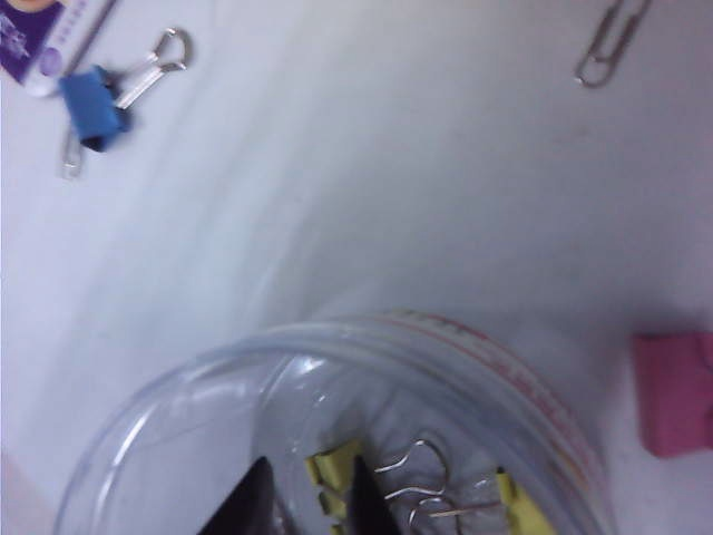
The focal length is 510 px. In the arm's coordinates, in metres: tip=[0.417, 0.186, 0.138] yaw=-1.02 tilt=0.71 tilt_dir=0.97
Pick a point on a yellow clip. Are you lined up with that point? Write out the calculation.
Yellow clip: pixel (526, 518)
Where the gripper would land if lowered straight down: (384, 419)
Offset right in the picture ≈ 0.036 m
Offset up in the picture ≈ -0.020 m
Picture right, in the arm's axes = (cos(yaw), sin(yaw)) = (cos(-1.02), sin(-1.02)) = (0.523, -0.852)
Picture up, in the arm's axes = (-sin(yaw), cos(yaw)) = (0.852, 0.523)
Move = offset right · picture right + offset up · picture up = 0.036 · (0.523, -0.852) + (-0.020) · (0.852, 0.523) = (0.002, -0.041) m
Goal = tip + move = (0.417, 0.186) + (0.002, -0.041) = (0.419, 0.145) m
Distance to move = √(0.002² + (-0.041)²) = 0.041 m
Lined up (within 0.02 m)? 0.041 ≥ 0.02, so no
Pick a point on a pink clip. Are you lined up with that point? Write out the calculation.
Pink clip: pixel (672, 365)
Where the gripper would land if lowered straight down: (384, 419)
Offset right in the picture ≈ 0.067 m
Offset up in the picture ≈ 0.019 m
Picture right, in the arm's axes = (cos(yaw), sin(yaw)) = (cos(-1.02), sin(-1.02)) = (0.523, -0.852)
Picture up, in the arm's axes = (-sin(yaw), cos(yaw)) = (0.852, 0.523)
Move = offset right · picture right + offset up · picture up = 0.067 · (0.523, -0.852) + 0.019 · (0.852, 0.523) = (0.051, -0.047) m
Goal = tip + move = (0.417, 0.186) + (0.051, -0.047) = (0.468, 0.139) m
Distance to move = √(0.051² + (-0.047)²) = 0.069 m
Lined up (within 0.02 m)? 0.069 ≥ 0.02, so no
